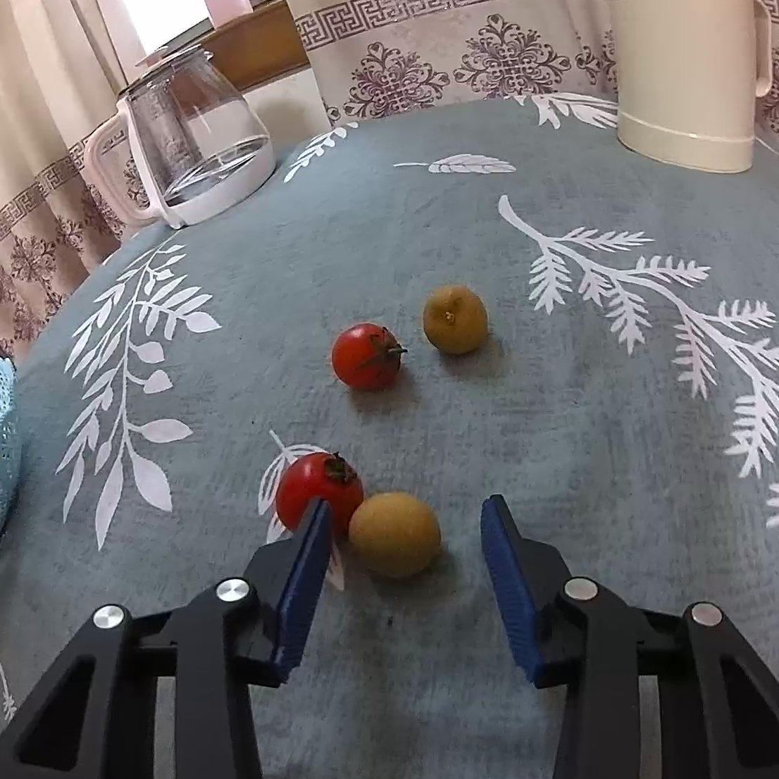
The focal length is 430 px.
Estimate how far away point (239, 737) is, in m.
0.044
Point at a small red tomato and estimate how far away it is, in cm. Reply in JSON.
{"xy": [365, 353], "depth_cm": 16.4}
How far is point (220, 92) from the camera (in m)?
0.346
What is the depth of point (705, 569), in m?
0.097
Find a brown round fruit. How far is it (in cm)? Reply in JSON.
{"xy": [455, 320], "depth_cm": 16.3}
